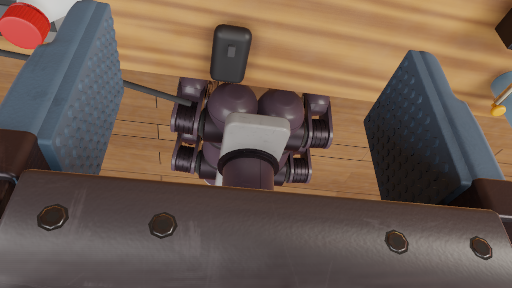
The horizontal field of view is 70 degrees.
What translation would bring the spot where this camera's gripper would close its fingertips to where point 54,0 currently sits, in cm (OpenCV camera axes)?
(-17.3, -9.7, 18.2)

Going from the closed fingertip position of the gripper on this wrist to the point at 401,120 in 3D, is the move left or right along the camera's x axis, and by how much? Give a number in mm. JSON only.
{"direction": "right", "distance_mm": 48}

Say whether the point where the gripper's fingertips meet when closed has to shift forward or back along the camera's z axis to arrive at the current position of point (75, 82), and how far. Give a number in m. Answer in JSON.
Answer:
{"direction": "back", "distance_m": 0.042}

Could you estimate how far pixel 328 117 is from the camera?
115.3cm

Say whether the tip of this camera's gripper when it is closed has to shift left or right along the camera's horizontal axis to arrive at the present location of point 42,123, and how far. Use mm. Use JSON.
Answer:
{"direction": "left", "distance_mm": 47}

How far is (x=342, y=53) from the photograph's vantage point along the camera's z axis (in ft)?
1.989

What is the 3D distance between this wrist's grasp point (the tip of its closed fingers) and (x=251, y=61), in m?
0.505

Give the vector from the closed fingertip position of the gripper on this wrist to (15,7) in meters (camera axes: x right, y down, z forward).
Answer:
(-0.189, -0.081, 0.156)

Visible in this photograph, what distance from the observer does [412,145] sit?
113 millimetres

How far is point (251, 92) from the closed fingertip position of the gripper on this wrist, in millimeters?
954

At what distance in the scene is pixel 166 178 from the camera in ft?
7.770

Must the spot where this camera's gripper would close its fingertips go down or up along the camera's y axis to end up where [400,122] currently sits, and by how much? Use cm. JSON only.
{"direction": "down", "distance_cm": 1.9}

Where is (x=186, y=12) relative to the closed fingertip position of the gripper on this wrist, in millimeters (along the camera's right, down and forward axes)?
(-105, -172, 416)

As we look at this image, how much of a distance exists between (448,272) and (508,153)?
2.524 m

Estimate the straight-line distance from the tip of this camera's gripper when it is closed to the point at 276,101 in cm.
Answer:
93.3

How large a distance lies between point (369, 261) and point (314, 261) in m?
0.010

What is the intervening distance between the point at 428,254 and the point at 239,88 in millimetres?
1010

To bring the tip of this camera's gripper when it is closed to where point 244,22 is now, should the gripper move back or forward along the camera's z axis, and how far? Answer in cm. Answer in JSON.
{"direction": "forward", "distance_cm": 43.0}

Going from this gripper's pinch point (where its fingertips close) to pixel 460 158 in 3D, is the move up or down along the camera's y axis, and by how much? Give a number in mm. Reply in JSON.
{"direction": "down", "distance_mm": 30}

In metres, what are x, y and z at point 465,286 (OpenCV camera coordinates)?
(0.038, 0.026, 0.066)
